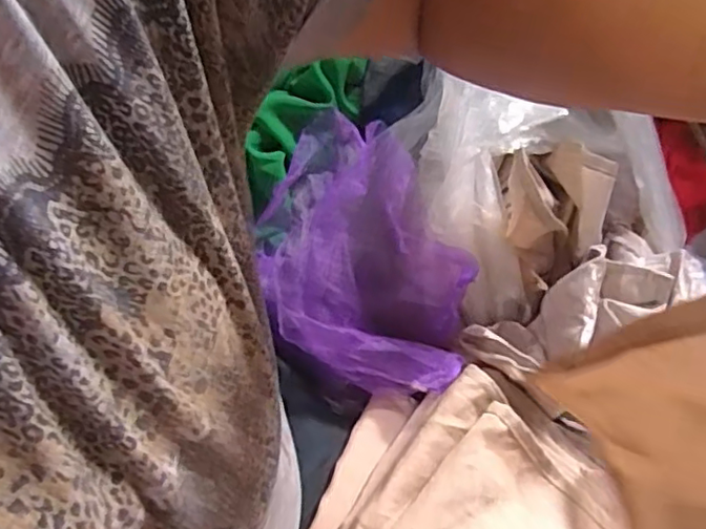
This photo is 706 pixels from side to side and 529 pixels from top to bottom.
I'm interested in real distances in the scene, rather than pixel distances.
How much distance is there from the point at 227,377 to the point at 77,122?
14.1 centimetres

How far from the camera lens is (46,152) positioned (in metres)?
0.197

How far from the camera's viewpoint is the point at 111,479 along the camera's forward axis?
0.241 m

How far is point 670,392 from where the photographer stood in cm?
25.5

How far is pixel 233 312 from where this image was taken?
0.300 metres

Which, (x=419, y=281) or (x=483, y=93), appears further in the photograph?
(x=419, y=281)

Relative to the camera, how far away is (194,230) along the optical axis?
258 millimetres

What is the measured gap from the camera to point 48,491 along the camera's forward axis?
0.213 m

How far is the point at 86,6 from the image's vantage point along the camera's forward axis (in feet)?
0.618

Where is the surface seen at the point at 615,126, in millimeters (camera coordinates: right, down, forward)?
(221, -117, 543)

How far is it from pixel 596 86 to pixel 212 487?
0.786ft

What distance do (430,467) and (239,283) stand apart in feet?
0.745

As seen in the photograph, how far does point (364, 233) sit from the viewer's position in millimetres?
540

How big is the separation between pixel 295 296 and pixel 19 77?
12.40 inches

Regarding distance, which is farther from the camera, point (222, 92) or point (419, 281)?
point (419, 281)

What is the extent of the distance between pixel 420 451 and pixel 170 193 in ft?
0.915

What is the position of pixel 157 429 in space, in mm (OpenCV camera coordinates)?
(-76, 64, 254)

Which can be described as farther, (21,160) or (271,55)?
(271,55)

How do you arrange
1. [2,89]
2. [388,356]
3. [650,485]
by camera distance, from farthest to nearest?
[388,356]
[650,485]
[2,89]

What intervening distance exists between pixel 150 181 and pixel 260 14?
0.246ft

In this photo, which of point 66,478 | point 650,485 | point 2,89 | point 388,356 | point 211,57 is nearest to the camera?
point 2,89

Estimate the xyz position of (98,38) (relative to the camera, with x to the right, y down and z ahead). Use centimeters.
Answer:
(-7.6, -6.7, 19.4)

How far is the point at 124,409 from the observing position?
9.38 inches
